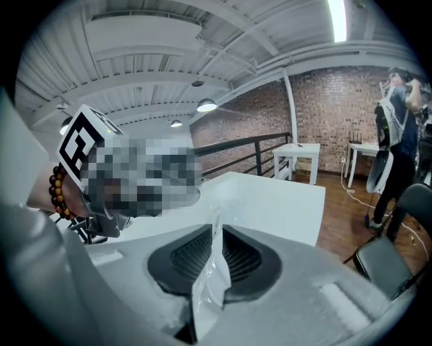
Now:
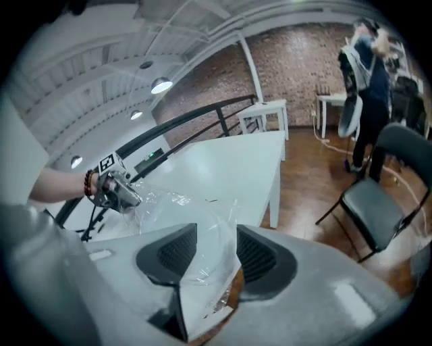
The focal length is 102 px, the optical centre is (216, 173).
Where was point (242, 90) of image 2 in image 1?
[279, 127]
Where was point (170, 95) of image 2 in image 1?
[210, 115]
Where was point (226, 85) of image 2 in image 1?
[264, 119]
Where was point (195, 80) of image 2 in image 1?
[236, 108]
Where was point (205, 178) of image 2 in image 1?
[259, 218]
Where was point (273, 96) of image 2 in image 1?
[307, 137]
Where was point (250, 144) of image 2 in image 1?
[295, 194]
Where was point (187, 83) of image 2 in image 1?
[228, 109]
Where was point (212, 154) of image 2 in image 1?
[260, 194]
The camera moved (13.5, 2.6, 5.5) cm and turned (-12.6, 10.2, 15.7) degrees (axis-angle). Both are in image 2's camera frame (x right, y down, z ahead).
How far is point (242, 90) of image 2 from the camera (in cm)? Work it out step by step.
In image 1: (279, 127)
Lens distortion: too large to triangulate
Depth by eye ≈ 211.9 cm
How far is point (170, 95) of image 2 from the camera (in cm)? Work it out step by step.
In image 1: (210, 115)
Lens distortion: too large to triangulate
Depth by eye ≈ 329.5 cm
